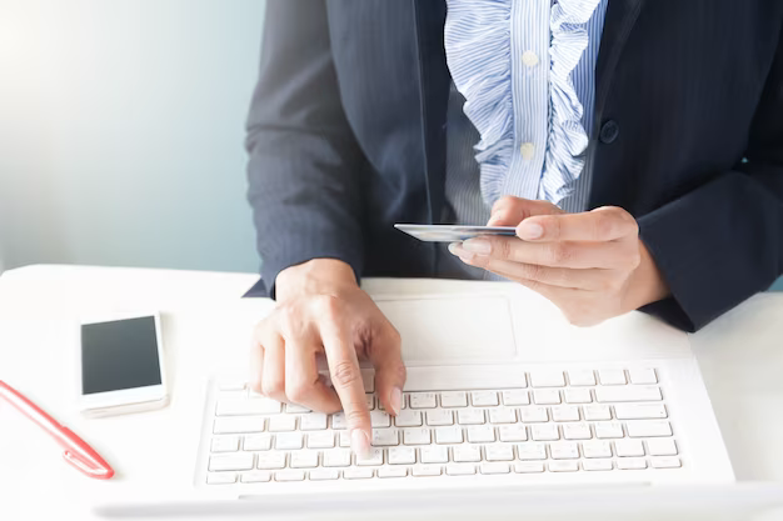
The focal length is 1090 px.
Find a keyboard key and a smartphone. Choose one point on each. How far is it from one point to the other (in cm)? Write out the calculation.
Keyboard key: pixel (628, 394), depth ≈ 70.7 cm
Smartphone: pixel (121, 365), depth ≈ 74.1 cm
Offset across the image ≈ 33.7 cm
Depth offset = 74.1 - 70.7 = 3.4 cm
Distance = √(offset across the image² + depth offset²) = √(33.7² + 3.4²) = 33.9 cm
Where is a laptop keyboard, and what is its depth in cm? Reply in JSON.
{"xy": [450, 431], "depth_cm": 68.4}
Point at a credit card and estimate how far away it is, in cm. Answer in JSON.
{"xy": [453, 231], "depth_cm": 62.7}
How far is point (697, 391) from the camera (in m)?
0.706
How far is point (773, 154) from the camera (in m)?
0.821
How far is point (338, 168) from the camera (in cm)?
88.6
